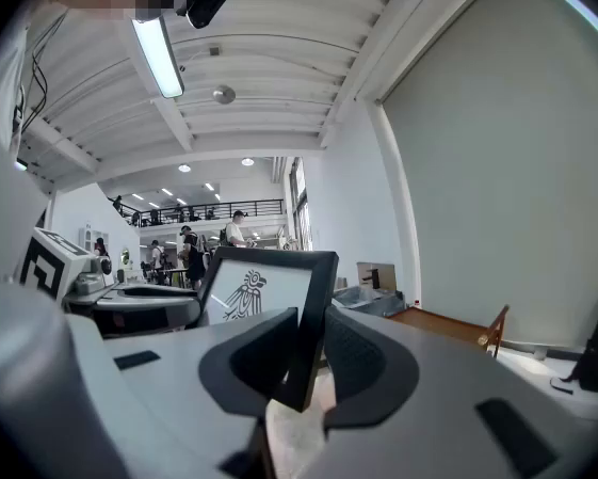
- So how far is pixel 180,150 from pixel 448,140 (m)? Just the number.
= 3.07
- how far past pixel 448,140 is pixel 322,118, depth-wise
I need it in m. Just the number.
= 1.21
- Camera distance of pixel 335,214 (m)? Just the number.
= 2.30
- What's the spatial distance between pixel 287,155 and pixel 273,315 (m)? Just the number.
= 2.66
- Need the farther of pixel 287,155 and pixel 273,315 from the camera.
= pixel 287,155
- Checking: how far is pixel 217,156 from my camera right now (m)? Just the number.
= 2.13
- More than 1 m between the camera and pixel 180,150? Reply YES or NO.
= YES.
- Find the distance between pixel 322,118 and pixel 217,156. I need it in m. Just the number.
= 1.63
